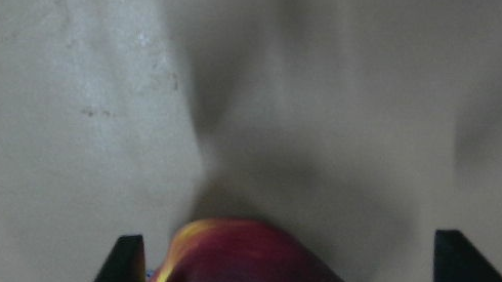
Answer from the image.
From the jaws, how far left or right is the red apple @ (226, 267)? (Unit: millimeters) 20 mm to the left
